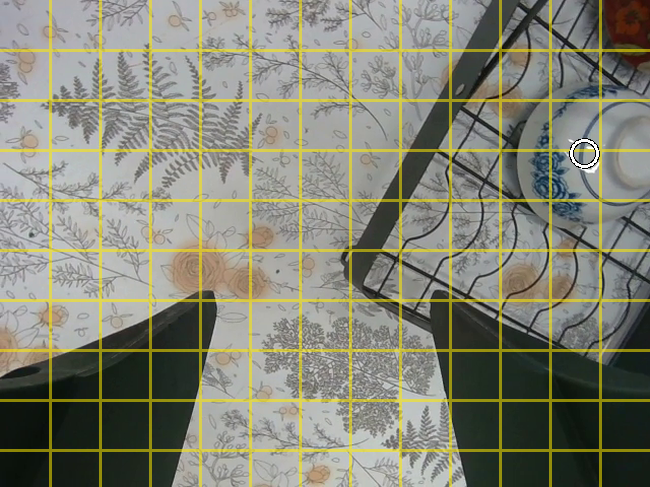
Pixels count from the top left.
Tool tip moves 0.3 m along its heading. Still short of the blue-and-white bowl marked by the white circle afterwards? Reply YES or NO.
NO.

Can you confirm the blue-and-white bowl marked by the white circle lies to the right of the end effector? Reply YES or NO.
YES.

